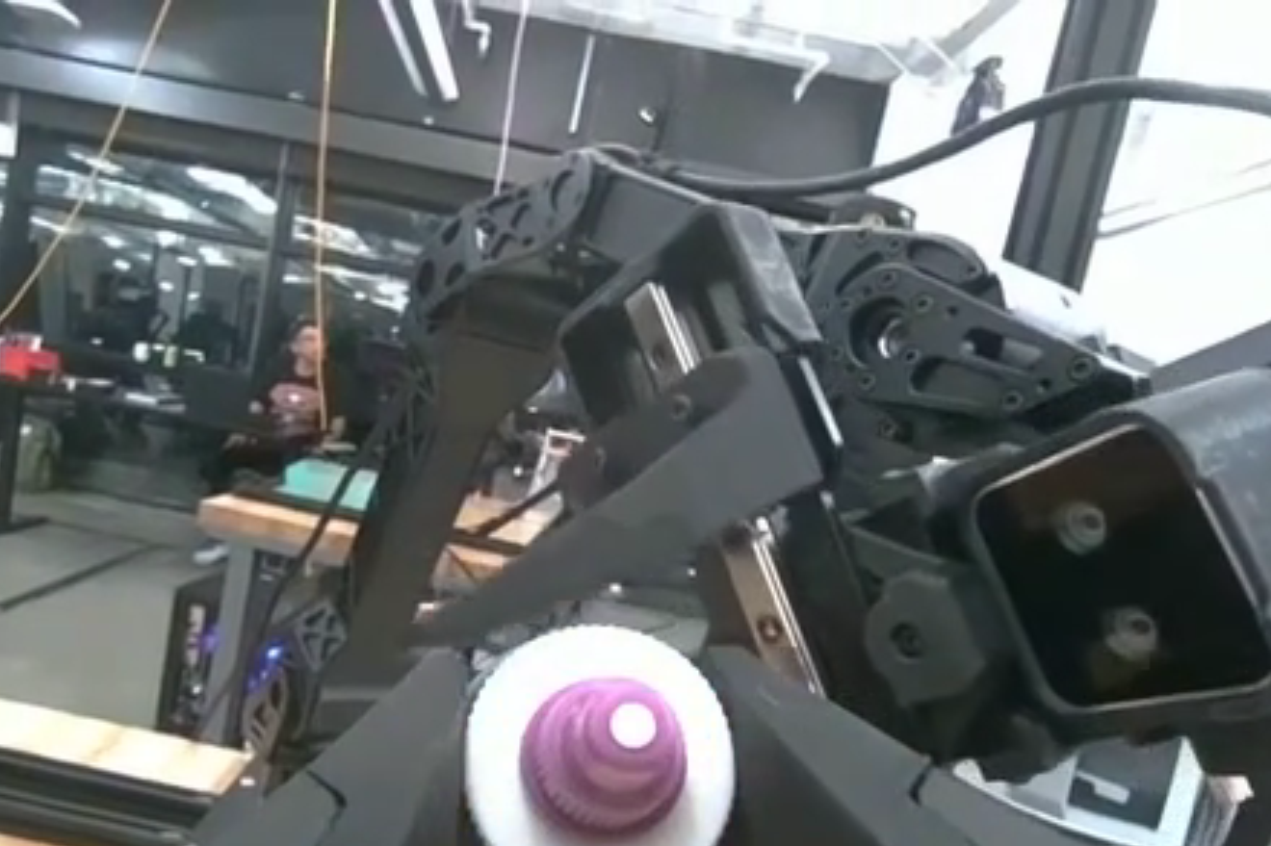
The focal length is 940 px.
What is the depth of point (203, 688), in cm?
227.4
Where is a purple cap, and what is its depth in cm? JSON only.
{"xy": [602, 740], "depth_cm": 8.3}
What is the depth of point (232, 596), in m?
2.005
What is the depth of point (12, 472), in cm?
460.4
